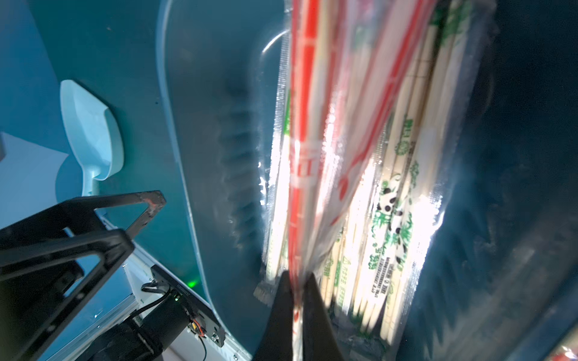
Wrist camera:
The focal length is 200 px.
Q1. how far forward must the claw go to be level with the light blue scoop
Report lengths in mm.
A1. About 258 millimetres.

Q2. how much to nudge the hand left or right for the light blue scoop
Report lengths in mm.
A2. 320 millimetres left, approximately.

